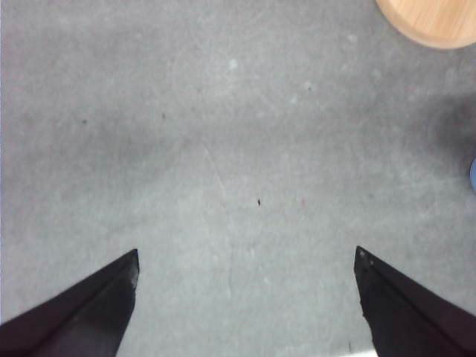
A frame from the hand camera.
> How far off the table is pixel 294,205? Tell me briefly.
Its height is 0.0 inches.
